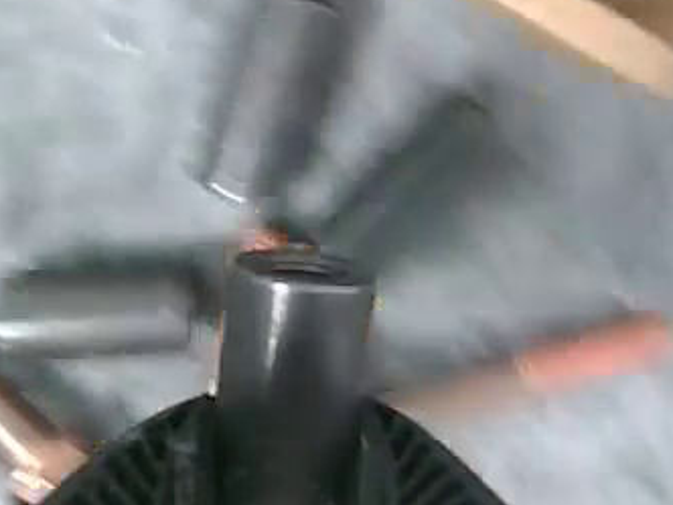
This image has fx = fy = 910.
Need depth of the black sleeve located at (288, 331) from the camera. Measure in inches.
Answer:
The camera is 4.4 in from the black sleeve located at (288, 331).
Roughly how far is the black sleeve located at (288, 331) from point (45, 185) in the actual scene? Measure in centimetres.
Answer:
About 7.8 cm apart.
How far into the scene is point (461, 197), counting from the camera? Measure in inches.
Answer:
I'd say 6.5 in.
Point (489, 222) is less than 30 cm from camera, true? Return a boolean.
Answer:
true
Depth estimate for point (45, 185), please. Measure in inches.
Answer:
It's about 6.7 in away.
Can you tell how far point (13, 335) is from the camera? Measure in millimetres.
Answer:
Point (13, 335) sits about 167 mm away.
